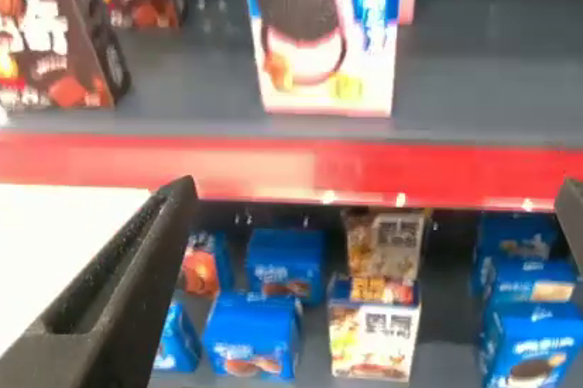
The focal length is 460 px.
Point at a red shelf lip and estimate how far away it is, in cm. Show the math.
Location: (388, 172)
Edge pixels: (339, 203), (341, 140)
Size in pixels = sqrt((341 - 339)**2 + (203 - 140)**2) = 63 px
Physical size ~ 4.3 cm
Depth = focal length * physical size / size in pixels = 460 * 4.3 / 63 = 31.4 cm
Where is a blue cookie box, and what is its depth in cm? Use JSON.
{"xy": [530, 330], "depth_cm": 51.5}
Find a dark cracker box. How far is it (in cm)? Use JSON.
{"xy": [24, 3], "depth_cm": 29.9}
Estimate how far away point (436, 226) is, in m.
0.76
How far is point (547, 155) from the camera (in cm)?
30.3
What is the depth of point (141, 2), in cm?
44.3
